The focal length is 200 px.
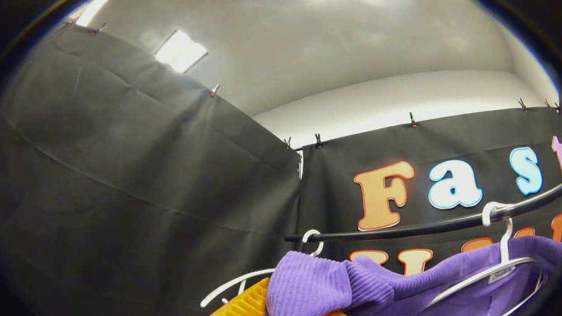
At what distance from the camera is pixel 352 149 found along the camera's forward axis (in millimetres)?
1066

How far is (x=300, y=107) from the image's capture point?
252.3 cm

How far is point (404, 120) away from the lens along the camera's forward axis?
3.125 feet

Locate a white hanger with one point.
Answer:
(497, 270)

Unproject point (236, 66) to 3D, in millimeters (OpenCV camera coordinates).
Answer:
(-500, -1209, 2044)

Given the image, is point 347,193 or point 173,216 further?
point 347,193

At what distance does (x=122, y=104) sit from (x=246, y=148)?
0.636 meters

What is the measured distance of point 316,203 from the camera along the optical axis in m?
1.027

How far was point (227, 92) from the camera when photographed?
2.452m

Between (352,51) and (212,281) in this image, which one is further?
(352,51)

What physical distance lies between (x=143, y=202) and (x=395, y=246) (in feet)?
3.060

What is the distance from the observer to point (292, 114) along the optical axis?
8.347 feet

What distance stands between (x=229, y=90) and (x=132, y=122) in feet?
6.705

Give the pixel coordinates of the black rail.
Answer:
(443, 226)

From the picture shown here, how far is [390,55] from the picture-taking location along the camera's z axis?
5.386ft

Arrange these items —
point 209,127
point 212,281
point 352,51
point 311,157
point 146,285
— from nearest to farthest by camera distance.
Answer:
point 146,285 < point 212,281 < point 209,127 < point 311,157 < point 352,51

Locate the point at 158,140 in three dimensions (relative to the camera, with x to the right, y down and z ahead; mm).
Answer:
(-450, -87, 635)

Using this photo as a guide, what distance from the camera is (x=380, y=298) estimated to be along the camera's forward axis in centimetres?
8.9

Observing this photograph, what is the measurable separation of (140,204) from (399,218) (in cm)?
95.3
